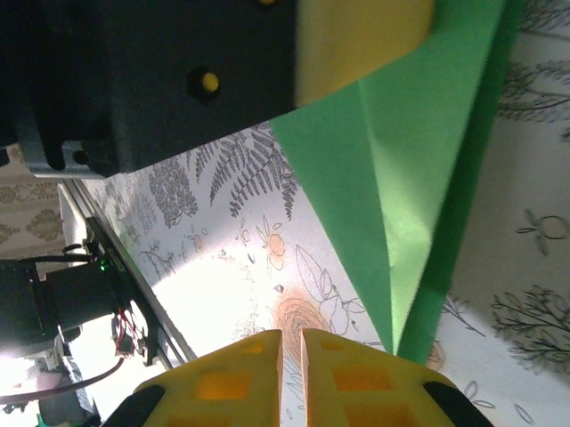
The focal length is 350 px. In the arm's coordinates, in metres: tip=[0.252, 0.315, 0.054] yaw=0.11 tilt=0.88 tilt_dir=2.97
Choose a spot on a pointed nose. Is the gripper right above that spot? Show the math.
Pointed nose: pixel (392, 333)
Going straight down, the gripper lands at: (382, 297)
Offset right in the image ≈ 0.005 m
Offset up in the image ≈ -0.012 m
Image right, in the arm's axes = (cos(yaw), sin(yaw)) = (cos(0.11), sin(0.11)) = (0.994, 0.110)
Image up, in the arm's axes = (-sin(yaw), cos(yaw)) = (-0.110, 0.994)
Move = offset right × image right + offset up × image up = 0.005 × (0.994, 0.110) + (-0.012) × (-0.110, 0.994) = (0.006, -0.011) m
Target = tip + move = (0.252, 0.315) + (0.006, -0.011) = (0.258, 0.304) m
Distance to move = √(0.006² + (-0.011)²) = 0.013 m
Lined up (within 0.02 m)? 0.013 < 0.02, so yes
